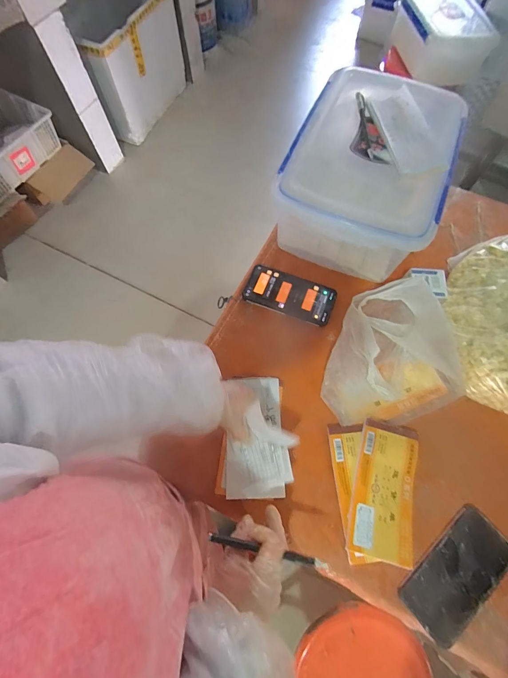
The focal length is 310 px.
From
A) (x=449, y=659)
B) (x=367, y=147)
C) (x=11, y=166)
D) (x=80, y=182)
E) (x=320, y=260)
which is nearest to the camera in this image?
(x=367, y=147)

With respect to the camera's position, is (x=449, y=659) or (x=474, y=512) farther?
(x=449, y=659)

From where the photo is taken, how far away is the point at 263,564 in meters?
0.322

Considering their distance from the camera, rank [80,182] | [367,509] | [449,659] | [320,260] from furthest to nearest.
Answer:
[80,182] → [449,659] → [320,260] → [367,509]

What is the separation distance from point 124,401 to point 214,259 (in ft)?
4.610

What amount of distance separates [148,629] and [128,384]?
18.7 cm

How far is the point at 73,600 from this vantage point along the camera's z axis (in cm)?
17.8

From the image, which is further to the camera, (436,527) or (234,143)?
(234,143)

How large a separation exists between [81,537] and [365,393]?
37.4cm

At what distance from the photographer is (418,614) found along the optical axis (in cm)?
39.0

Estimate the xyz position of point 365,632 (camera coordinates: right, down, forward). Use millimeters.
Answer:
(237, 624, 661)

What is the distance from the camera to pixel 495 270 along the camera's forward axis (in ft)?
1.695

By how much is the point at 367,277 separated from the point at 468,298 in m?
0.166

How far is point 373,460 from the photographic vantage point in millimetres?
457

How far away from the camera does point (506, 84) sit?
3.965ft

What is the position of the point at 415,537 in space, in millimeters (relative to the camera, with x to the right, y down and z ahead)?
(225, 276, 434)

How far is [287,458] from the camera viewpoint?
1.410ft

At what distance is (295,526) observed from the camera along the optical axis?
1.420 feet

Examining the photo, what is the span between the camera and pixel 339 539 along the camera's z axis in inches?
16.66

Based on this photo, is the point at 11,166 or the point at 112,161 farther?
the point at 112,161

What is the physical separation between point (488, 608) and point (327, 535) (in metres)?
0.224

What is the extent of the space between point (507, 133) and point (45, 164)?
206.4 centimetres

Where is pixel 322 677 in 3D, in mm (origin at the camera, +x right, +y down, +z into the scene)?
(141, 699, 642)
